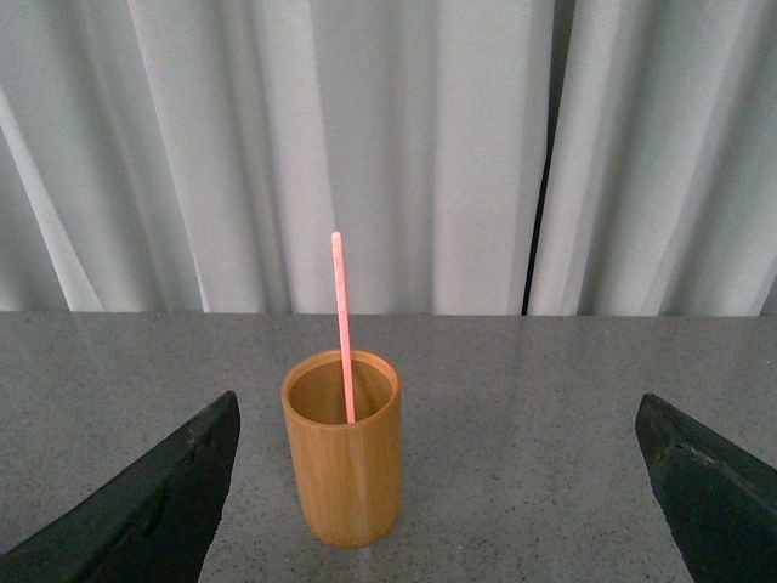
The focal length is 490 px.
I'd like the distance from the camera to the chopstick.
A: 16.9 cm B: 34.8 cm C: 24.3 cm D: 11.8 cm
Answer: B
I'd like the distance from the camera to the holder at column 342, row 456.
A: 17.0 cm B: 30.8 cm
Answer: B
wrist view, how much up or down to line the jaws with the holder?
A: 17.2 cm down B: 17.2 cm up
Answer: A
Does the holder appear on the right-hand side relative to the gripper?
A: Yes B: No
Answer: B
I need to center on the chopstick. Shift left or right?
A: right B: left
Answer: B
